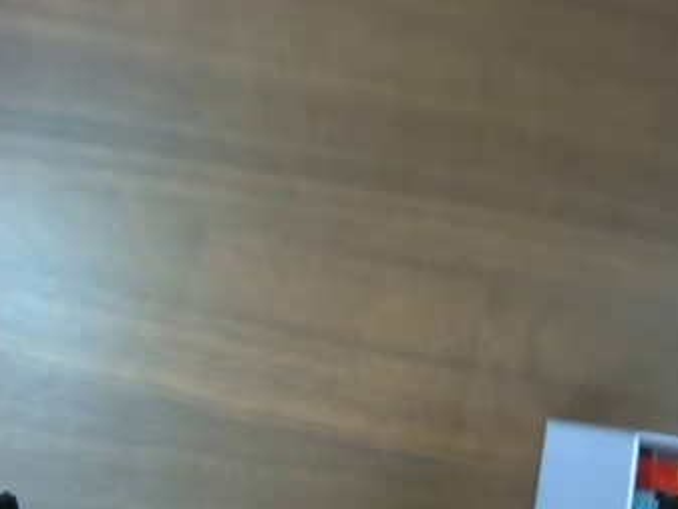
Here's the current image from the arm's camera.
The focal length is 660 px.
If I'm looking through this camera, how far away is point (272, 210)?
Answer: The distance from the camera to point (272, 210) comes out to 37.2 cm.
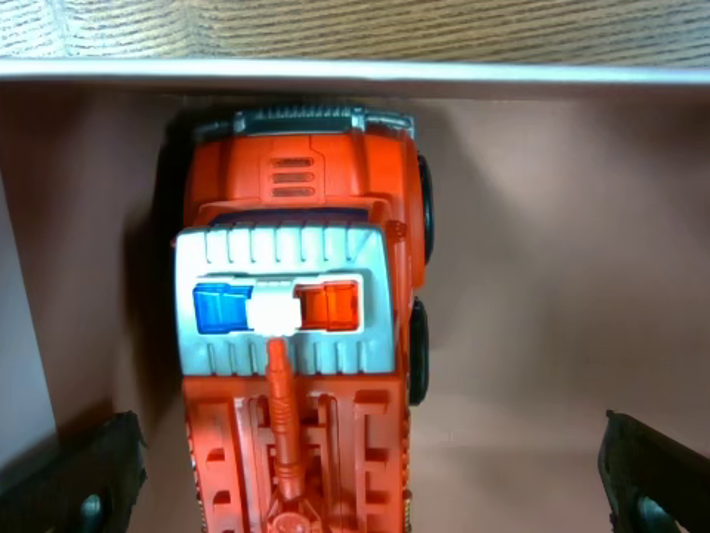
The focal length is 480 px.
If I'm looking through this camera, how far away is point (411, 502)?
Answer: The distance from the camera to point (411, 502) comes out to 18.7 cm.
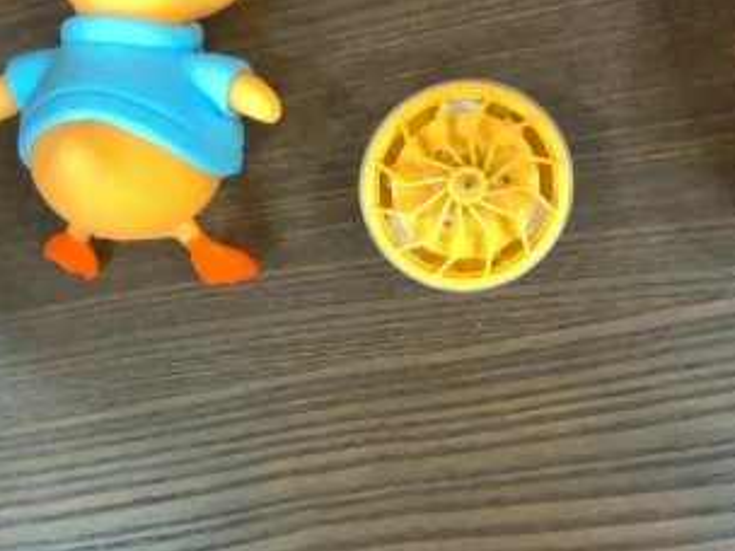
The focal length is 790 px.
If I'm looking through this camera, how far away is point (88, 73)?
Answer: The distance from the camera to point (88, 73) comes out to 18.3 cm.
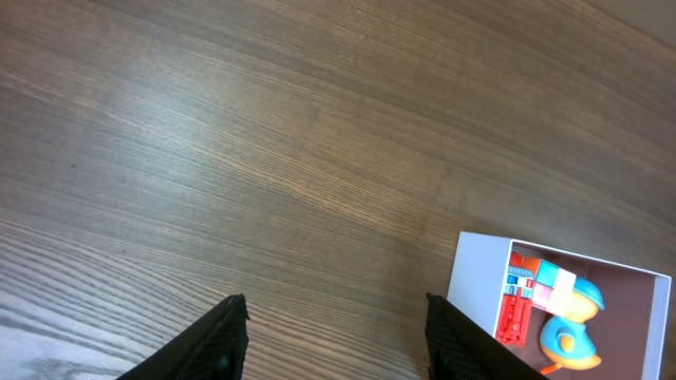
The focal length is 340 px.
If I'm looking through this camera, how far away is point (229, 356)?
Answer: The distance from the camera to point (229, 356) comes out to 8.2 cm.
